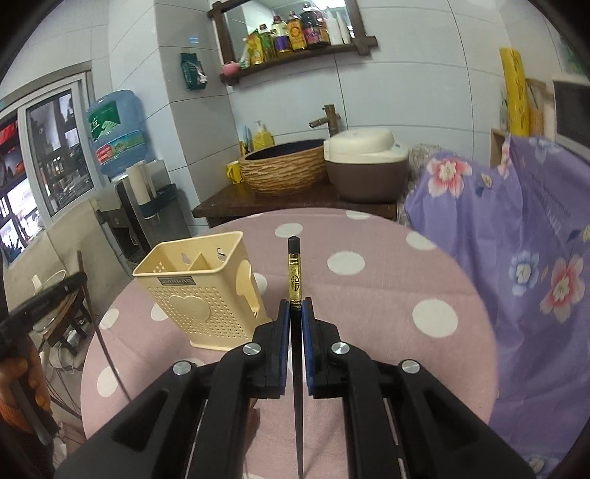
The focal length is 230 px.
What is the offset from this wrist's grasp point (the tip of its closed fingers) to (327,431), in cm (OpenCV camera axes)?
(3.3, 15.8, 5.1)

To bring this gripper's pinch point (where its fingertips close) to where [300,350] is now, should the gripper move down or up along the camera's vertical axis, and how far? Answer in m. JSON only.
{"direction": "down", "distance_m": 0.020}

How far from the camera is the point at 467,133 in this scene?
0.676 meters

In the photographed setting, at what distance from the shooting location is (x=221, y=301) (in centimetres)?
22.5

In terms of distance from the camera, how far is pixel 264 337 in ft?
0.290

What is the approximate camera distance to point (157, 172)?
0.850 metres

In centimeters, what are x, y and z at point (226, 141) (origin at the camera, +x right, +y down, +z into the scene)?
(-35.5, -54.8, 103.1)

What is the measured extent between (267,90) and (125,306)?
3.494 feet

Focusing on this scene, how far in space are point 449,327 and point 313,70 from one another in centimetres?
105.5

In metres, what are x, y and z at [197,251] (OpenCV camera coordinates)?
(-0.128, 0.004, 0.276)

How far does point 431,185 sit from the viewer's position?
50.7cm

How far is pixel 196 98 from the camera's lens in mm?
797

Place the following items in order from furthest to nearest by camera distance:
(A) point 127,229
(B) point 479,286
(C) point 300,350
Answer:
(A) point 127,229
(B) point 479,286
(C) point 300,350

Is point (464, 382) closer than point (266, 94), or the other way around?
point (464, 382)

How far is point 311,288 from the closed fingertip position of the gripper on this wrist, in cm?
24.7

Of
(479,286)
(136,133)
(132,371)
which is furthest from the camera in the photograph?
(136,133)

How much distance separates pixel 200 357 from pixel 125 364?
0.168 meters

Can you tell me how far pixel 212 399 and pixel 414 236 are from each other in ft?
1.558

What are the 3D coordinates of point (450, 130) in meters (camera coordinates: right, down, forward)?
(0.671, -0.509, 0.710)

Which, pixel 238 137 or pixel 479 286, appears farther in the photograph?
pixel 238 137

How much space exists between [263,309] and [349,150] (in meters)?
0.421

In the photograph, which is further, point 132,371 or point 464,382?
point 132,371

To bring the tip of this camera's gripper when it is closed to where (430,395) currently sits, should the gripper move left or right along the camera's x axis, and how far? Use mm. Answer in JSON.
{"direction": "right", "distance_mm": 39}

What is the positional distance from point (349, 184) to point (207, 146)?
0.720m

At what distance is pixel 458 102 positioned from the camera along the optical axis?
2.024 ft

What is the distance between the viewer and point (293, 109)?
927 mm

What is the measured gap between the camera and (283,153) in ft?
3.112
